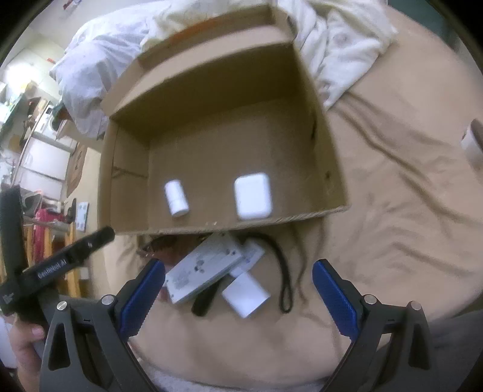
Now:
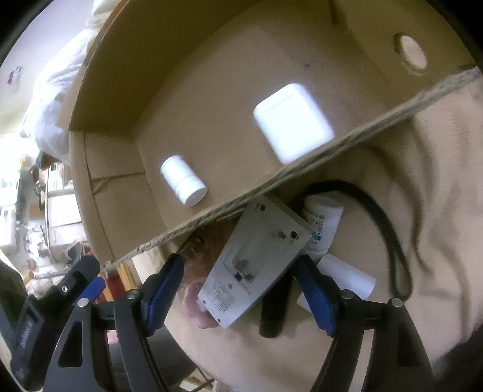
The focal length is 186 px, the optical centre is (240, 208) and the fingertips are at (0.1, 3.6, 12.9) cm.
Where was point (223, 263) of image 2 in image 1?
[189, 259]
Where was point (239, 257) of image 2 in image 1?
[200, 258]
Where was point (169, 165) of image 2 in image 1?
[172, 185]
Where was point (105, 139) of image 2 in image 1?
[129, 137]
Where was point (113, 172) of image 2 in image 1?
[128, 167]
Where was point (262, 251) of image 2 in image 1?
[214, 258]
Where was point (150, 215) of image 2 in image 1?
[141, 209]
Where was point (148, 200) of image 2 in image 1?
[143, 198]
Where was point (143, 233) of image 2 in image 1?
[133, 220]
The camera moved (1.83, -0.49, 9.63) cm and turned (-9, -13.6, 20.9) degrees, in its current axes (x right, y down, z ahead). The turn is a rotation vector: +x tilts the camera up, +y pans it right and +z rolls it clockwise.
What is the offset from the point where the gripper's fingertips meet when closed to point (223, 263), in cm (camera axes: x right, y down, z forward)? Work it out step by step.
Same point in image 1: (189, 259)
Lens distortion: too large to triangulate
Depth by eye ≈ 13.4 cm
Right of the camera = (x − centre x) × depth / focal length = (223 − 240) × 13.4 / 186 = -1.2 cm
Down from the camera = (y − centre y) × depth / focal length = (263 − 208) × 13.4 / 186 = 4.0 cm
Offset = (right, down, depth) − fingertips = (-1.2, 4.0, 13.4) − (0.1, 3.6, 12.9) = (-1.3, 0.4, 0.5) cm
Would the fingertips close on that exact spot? yes
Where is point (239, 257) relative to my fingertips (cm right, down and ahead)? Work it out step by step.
Same point in image 1: (200, 258)
Lens distortion: too large to triangulate
Depth by eye ≈ 12.4 cm
Right of the camera = (x − centre x) × depth / focal length = (239 − 240) × 12.4 / 186 = -0.1 cm
Down from the camera = (y − centre y) × depth / focal length = (257 − 208) × 12.4 / 186 = 3.3 cm
Offset = (right, down, depth) − fingertips = (-0.1, 3.3, 12.4) − (0.1, 3.6, 12.9) = (-0.2, -0.3, -0.5) cm
Would the fingertips close on that exact spot? yes
